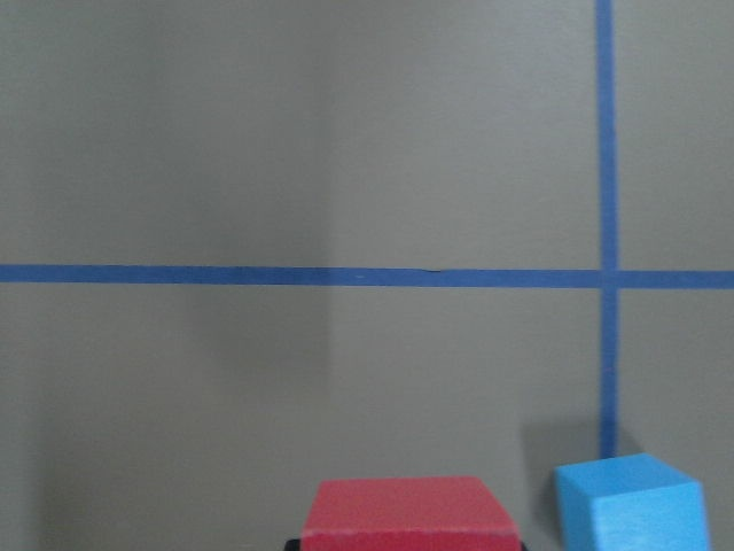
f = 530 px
**From where this photo was taken, how far away is point [389, 229], in millimeters?**
About 294 millimeters from the camera.

**How far away from the viewer does point [375, 505] sit, in millimeters?**
I'd estimate 144 millimeters.

**What's the distance to point [551, 475] from the camera position, in millimeters?**
That's 287 millimeters.

**Please estimate how far point [79, 176] lies from point [375, 505]. [millimeters]**
254 millimeters or so.

**depth of point [79, 176]
[millimeters]**
Depth: 299 millimeters.

**Distance of point [140, 481] from the lens, in millimeters?**
The depth is 289 millimeters.

**Depth reading at point [598, 111], in millimeters?**
Depth: 295 millimeters.

**What depth does the camera see point [63, 105] at, in millimeters?**
Looks like 301 millimeters.

